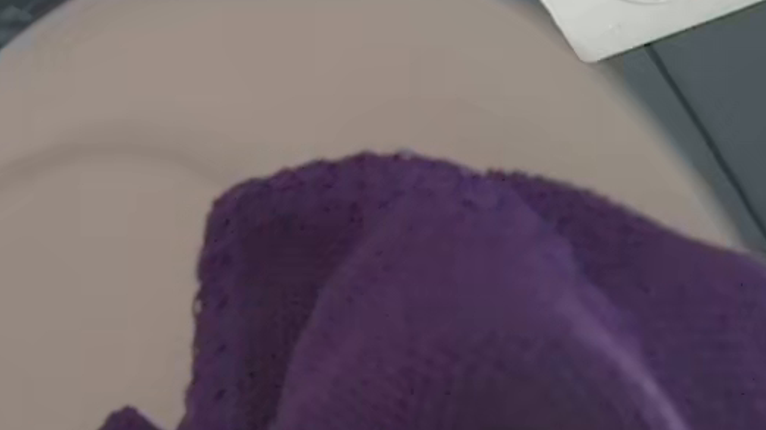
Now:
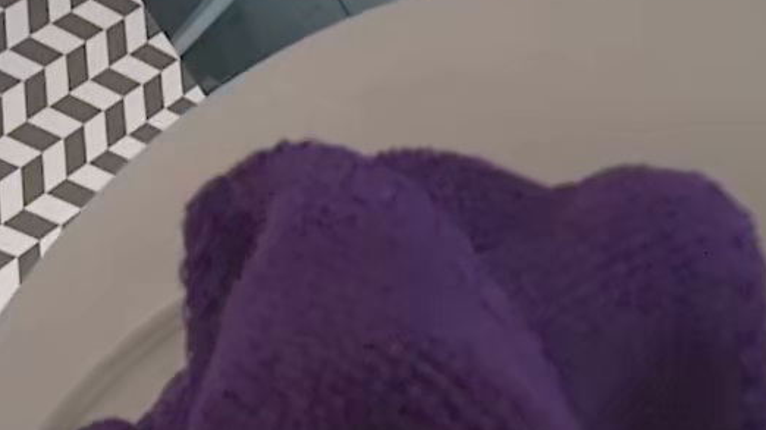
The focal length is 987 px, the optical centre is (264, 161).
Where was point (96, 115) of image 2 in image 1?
out of view
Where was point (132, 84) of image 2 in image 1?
out of view
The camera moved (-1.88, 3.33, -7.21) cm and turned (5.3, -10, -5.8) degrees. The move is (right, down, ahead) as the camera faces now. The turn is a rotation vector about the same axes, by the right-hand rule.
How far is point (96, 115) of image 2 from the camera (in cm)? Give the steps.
In image 1: out of view, so can't triangulate
Depth ≈ 79.4 cm
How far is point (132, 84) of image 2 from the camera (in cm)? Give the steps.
In image 1: out of view, so can't triangulate
Depth ≈ 81.2 cm
